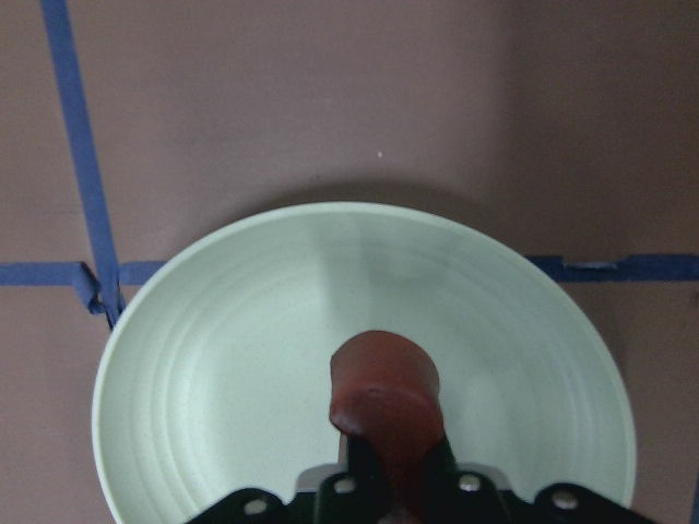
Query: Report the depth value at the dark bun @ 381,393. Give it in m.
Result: approx. 0.13m
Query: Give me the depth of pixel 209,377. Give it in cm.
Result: approx. 20cm
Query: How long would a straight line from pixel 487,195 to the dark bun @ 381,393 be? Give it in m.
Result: approx. 0.08m
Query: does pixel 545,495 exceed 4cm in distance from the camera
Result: yes
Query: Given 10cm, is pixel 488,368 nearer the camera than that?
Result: no
